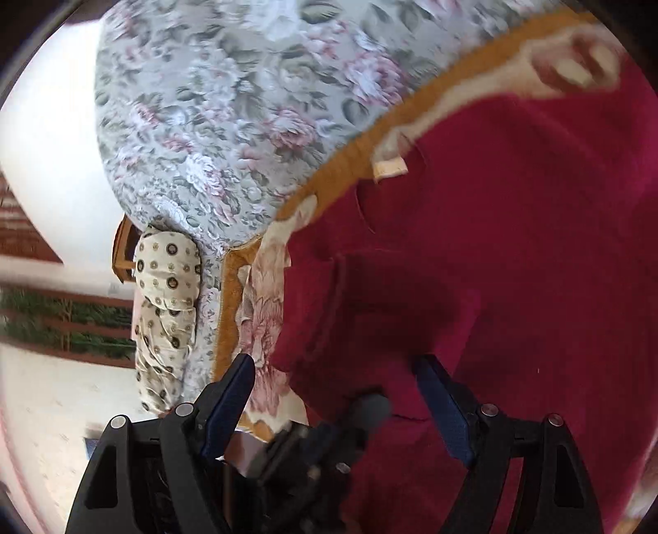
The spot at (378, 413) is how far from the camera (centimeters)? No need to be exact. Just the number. 10
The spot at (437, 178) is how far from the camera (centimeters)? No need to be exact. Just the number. 18
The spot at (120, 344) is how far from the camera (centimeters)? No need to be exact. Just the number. 152
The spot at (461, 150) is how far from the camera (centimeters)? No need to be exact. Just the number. 16
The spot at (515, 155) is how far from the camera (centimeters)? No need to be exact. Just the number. 12
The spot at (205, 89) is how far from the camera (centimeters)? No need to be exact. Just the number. 28
